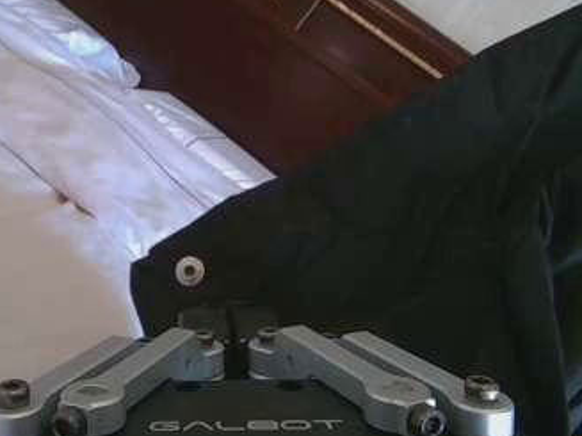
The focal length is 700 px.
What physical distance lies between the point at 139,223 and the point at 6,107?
224mm

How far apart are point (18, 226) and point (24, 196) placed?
0.242ft

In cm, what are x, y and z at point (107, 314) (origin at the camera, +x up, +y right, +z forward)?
(-8.2, -15.6, 59.0)

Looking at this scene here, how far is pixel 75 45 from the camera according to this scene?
1533 mm

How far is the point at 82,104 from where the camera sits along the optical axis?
0.90m

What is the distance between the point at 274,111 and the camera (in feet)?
5.92

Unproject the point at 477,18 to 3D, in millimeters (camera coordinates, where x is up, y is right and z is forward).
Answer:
(498, 459, 1787)

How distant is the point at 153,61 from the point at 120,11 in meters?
0.17

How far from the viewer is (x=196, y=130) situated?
59.41 inches

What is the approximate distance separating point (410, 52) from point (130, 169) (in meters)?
1.10

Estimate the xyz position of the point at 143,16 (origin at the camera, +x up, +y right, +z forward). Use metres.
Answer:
(0.545, -0.398, 1.831)

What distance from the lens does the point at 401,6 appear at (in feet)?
5.75

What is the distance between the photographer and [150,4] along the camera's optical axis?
1.82 meters

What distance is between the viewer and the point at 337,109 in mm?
1785

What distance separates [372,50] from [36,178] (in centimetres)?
118.6

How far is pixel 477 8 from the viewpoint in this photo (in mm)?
1786

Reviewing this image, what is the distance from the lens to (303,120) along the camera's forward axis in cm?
179.7
